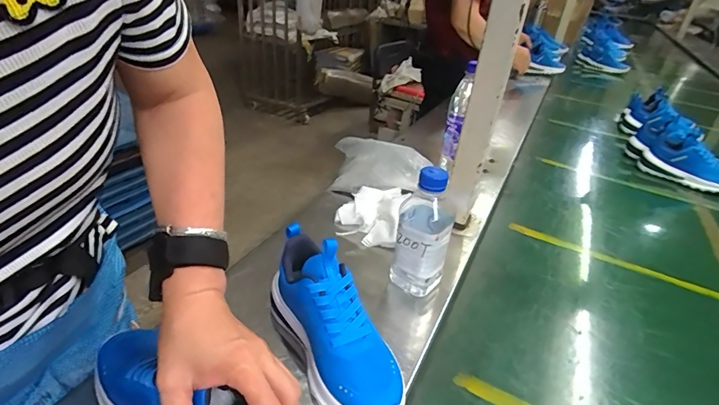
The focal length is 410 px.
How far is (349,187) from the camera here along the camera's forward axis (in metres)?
0.725

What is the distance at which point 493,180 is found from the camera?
31.86 inches

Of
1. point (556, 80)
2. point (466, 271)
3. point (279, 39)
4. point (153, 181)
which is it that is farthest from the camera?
point (279, 39)

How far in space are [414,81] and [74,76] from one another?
190.0 centimetres

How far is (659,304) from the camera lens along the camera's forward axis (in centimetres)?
57.0

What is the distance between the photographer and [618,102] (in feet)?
4.406

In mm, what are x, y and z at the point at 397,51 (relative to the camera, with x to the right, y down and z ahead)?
(195, -779, 2100)

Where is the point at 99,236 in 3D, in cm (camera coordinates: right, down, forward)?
(-26.7, 3.4, 41.7)

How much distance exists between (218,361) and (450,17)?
132.0cm

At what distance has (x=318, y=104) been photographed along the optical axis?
280.1 centimetres

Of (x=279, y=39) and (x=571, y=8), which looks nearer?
(x=571, y=8)

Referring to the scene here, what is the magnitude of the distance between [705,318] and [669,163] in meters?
0.492

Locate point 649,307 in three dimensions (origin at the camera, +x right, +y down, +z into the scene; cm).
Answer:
(40.1, 14.5, 56.3)

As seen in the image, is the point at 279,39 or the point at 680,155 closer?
the point at 680,155

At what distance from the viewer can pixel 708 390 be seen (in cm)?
44.6

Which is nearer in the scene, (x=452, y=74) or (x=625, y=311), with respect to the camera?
(x=625, y=311)

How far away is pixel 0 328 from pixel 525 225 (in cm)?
70.6

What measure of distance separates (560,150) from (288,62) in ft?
6.334

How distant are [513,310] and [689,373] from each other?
0.195 metres

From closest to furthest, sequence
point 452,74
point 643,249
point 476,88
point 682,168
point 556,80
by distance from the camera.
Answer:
point 476,88 → point 643,249 → point 682,168 → point 452,74 → point 556,80

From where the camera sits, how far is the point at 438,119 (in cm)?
175.8

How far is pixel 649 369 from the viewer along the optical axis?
47.1cm

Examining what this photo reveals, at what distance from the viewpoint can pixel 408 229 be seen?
1.547 feet
